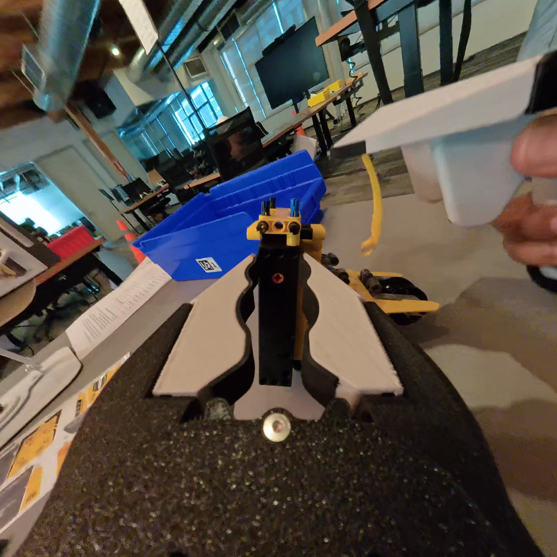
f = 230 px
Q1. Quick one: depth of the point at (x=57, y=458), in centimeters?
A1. Approx. 24.4cm

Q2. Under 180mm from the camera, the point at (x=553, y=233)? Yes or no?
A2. Yes

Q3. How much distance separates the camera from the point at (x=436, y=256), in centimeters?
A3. Approx. 23.0cm

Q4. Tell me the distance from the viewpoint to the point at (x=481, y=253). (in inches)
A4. Approx. 8.3in

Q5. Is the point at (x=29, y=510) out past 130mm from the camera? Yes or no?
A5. Yes

